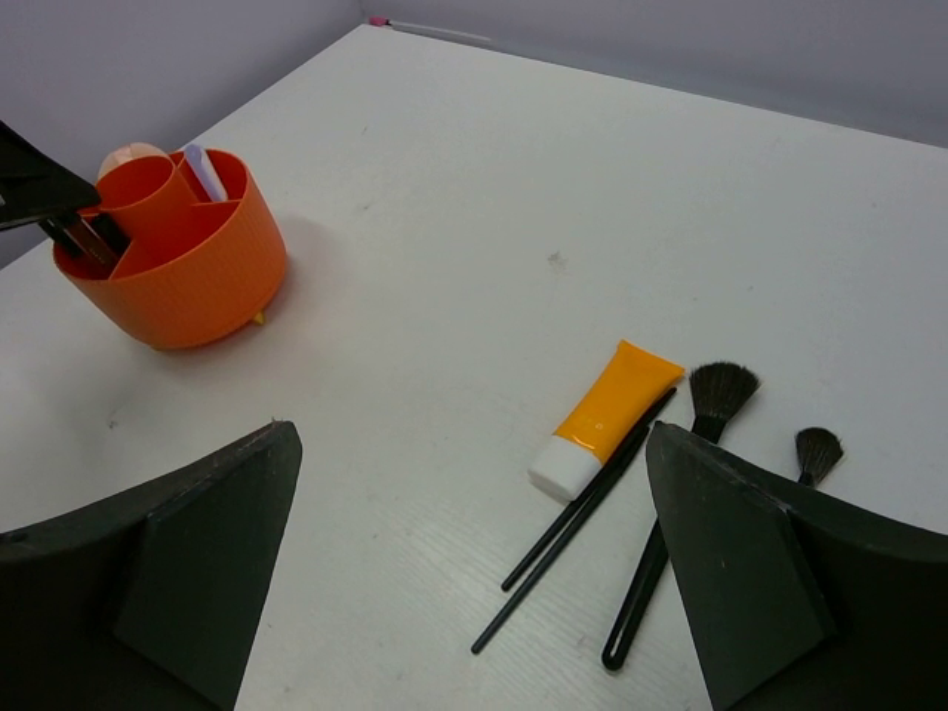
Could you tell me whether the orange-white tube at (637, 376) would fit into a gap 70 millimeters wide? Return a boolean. true
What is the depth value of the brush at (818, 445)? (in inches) around 13 inches
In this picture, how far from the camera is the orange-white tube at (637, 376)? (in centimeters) around 37 centimeters
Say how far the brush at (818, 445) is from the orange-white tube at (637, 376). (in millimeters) around 106 millimeters
